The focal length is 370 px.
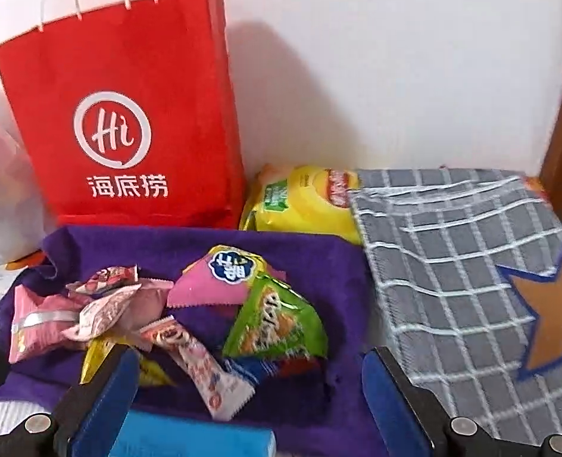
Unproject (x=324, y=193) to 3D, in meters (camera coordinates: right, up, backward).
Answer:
(0.050, 0.040, -0.419)

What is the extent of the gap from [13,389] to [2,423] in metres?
0.044

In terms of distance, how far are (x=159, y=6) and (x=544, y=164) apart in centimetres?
56.0

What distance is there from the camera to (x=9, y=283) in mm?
360

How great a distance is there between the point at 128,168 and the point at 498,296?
0.399m

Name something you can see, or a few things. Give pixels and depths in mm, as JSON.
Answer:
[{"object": "green triangular foil packet", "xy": [274, 323], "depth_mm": 270}]

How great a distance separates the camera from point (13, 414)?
0.793ft

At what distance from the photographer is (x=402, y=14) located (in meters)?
0.359

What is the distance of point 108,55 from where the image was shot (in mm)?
267

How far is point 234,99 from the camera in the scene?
0.425 m

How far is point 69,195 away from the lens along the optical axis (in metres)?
0.369

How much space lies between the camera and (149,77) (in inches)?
11.13

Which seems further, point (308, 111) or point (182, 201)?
point (308, 111)

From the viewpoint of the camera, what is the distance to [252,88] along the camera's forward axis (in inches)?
16.47

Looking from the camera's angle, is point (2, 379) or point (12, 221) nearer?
point (2, 379)

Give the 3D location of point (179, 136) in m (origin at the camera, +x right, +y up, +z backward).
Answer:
(-0.092, 0.086, -0.321)

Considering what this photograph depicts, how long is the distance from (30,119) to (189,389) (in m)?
0.309
